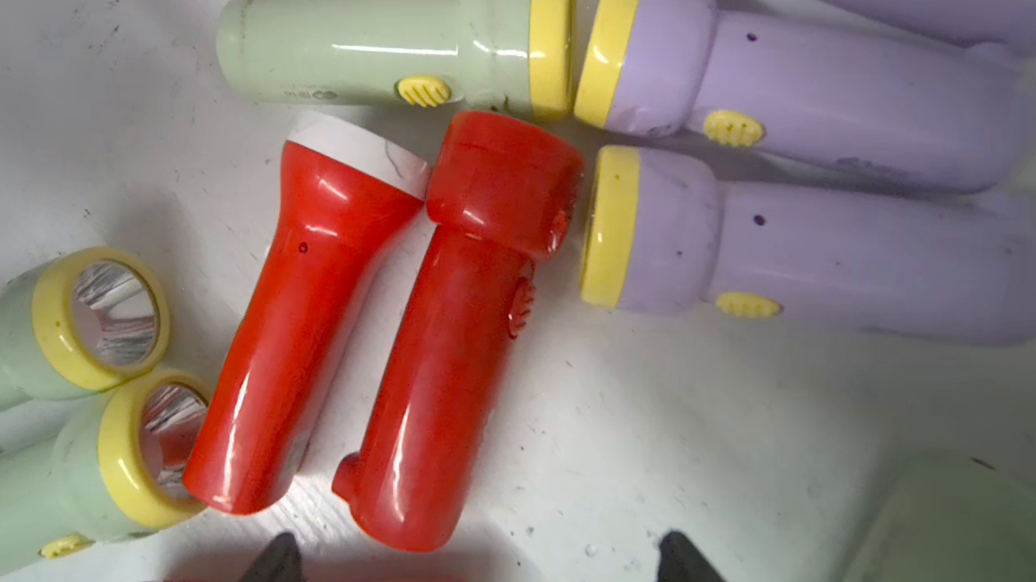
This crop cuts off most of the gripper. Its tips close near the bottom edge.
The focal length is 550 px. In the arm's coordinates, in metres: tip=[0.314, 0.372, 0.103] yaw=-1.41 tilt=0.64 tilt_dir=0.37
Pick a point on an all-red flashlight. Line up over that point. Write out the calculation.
All-red flashlight: at (504, 182)
Spot straight below the gripper: (525, 456)
Error right in the image ≈ -0.002 m
Error up in the image ≈ 0.077 m
Image right, in the arm's axes = (cos(yaw), sin(yaw)) = (cos(-1.41), sin(-1.41)) = (0.160, -0.987)
Image up, in the arm's axes = (-sin(yaw), cos(yaw)) = (0.987, 0.160)
Move = error right * image right + error up * image up = -0.002 * (0.160, -0.987) + 0.077 * (0.987, 0.160) = (0.076, 0.014) m
Goal = tip + move = (0.314, 0.372) + (0.076, 0.014) = (0.390, 0.386) m
Length of the move = sqrt(0.076^2 + 0.014^2) = 0.077 m
Lined up to begin with (within 0.02 m)? 0.077 >= 0.02, so no
